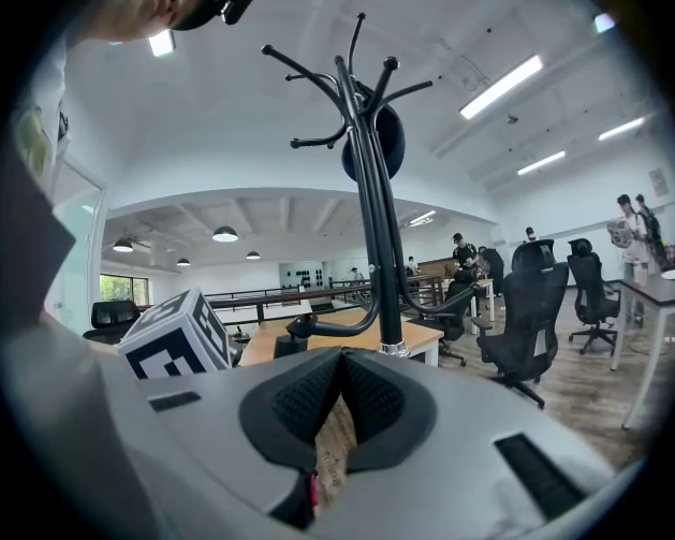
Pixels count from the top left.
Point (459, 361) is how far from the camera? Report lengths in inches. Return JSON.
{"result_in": 58.0}
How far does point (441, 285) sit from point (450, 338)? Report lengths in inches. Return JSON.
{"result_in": 46.6}
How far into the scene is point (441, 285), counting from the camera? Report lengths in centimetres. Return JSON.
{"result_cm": 241.0}
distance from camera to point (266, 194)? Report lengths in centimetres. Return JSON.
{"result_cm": 175.1}
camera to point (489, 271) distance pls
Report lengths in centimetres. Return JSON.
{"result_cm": 311.8}
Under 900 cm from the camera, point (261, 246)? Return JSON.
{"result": true}
